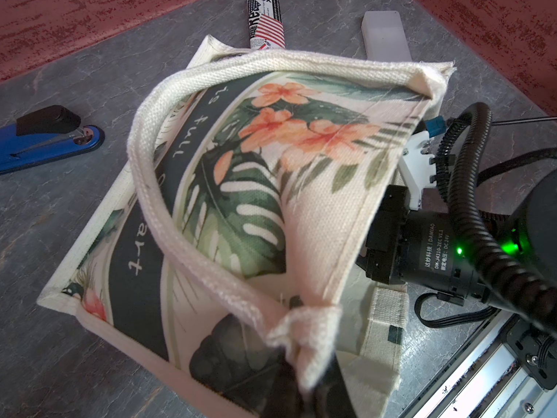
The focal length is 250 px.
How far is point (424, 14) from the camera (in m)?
0.510
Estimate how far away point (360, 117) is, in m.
0.138
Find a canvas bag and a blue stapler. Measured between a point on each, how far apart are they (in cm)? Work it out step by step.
Canvas bag: at (327, 181), depth ~ 10.5 cm
Blue stapler: at (47, 136), depth ~ 33.3 cm
Offset in the image plane ~ 36.8 cm
Depth offset = 33.3 - 10.5 = 22.8 cm
Total distance = sqrt(offset in the image plane**2 + depth offset**2) = sqrt(36.8**2 + 22.8**2) = 43.3 cm
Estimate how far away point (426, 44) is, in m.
0.483
